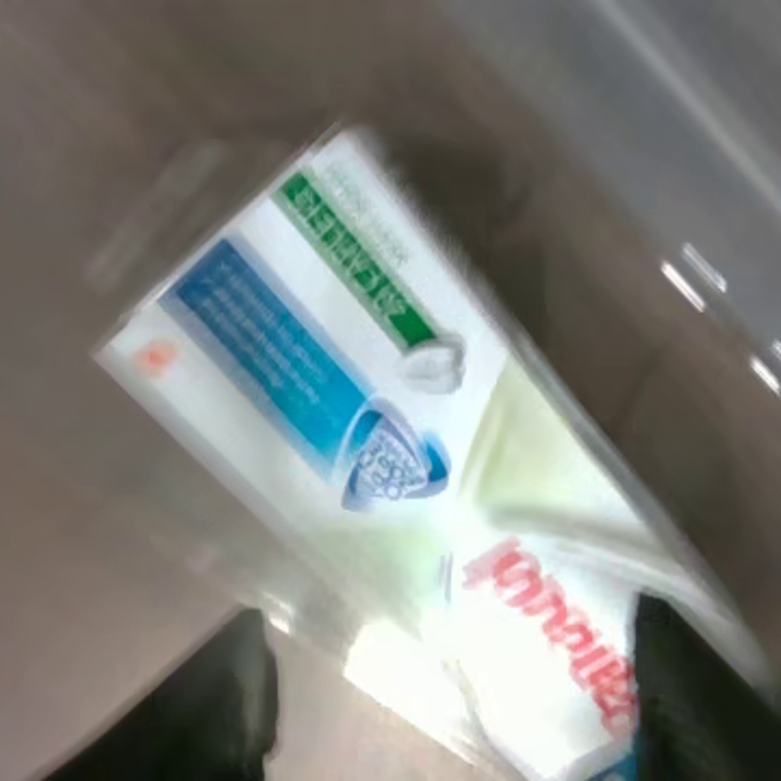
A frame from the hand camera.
Say the depth of the white-and-blue cardboard box at <363, 413>.
[1] 1 inch [2] 9 inches [3] 4 inches [4] 2 inches
3

up or down in the cam view to aim at the white-and-blue cardboard box at <363, 413>
[1] down [2] up
2

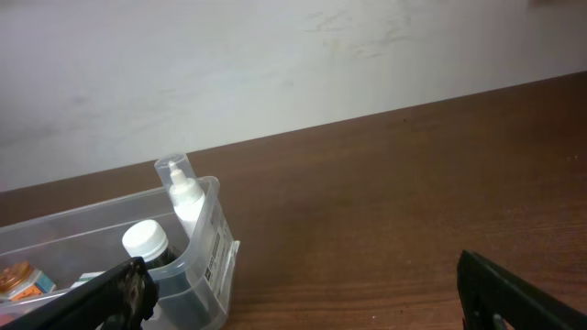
Say the depth of the spray bottle at <184, 196>.
[1] 10 inches [2] 2 inches [3] 5 inches [4] 22 inches
1

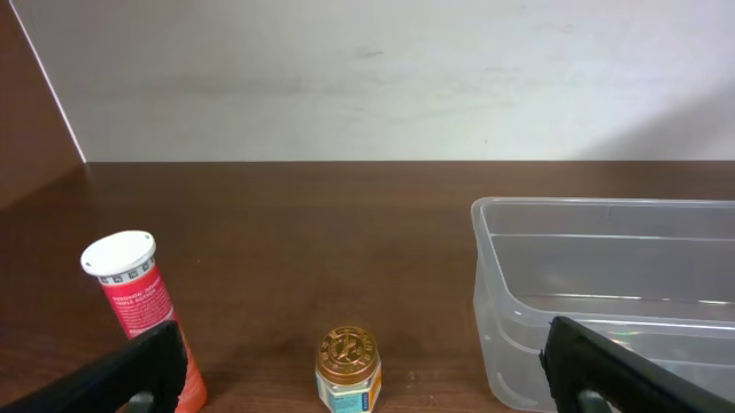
Say the depth of the small gold-lidded jar.
[1] 9 inches [2] 14 inches [3] 22 inches
1

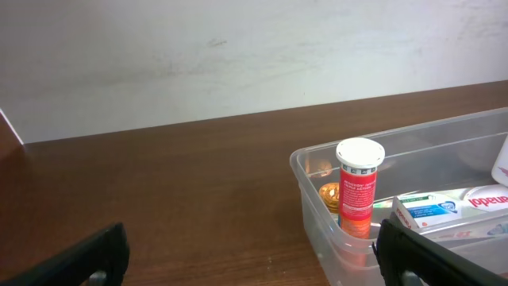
Say the depth of the box at <432, 210>.
[1] 11 inches [2] 7 inches
1

